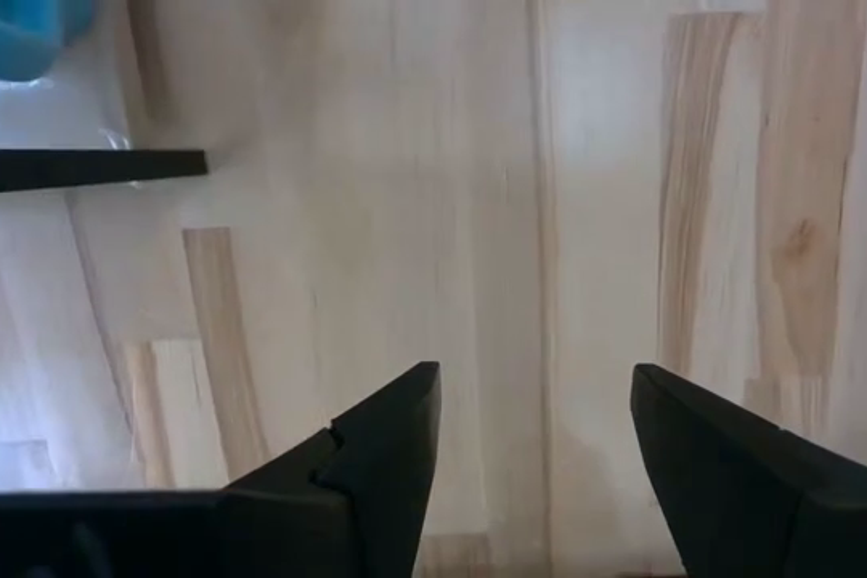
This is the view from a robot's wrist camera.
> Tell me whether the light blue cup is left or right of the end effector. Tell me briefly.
I'm going with left.
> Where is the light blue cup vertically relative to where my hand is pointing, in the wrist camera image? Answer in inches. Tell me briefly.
Shift 2.6 inches up to line up.
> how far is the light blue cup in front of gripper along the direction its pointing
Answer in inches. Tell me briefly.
Something like 1.2 inches.
